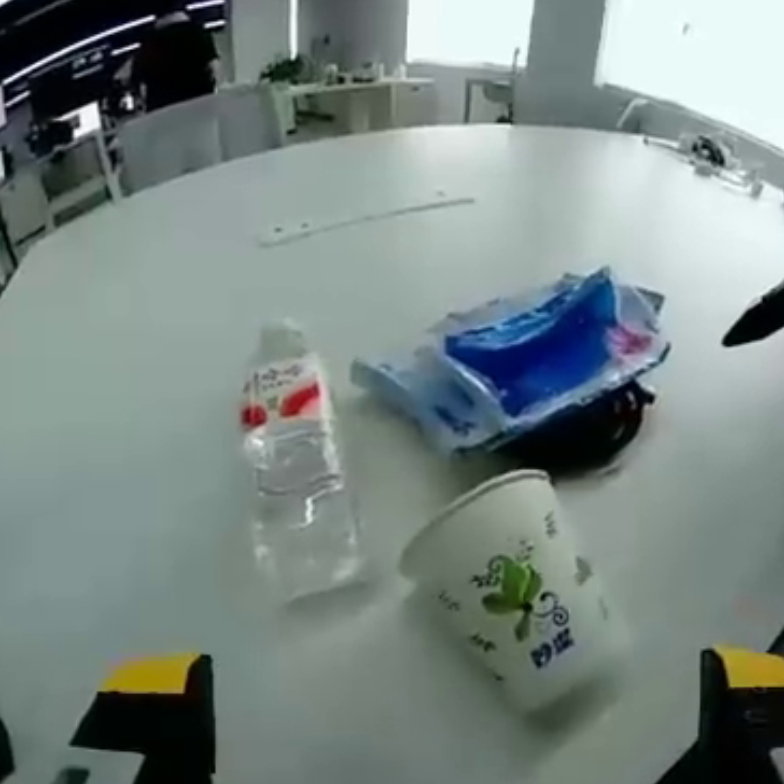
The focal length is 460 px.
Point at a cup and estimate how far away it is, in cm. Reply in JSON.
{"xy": [511, 580], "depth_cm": 15.8}
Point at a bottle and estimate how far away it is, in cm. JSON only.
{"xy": [304, 526], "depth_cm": 19.6}
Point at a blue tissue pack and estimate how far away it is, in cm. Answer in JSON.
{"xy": [515, 360], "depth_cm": 24.8}
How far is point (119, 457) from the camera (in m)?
0.248
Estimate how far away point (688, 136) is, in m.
1.310
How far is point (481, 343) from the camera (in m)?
0.240
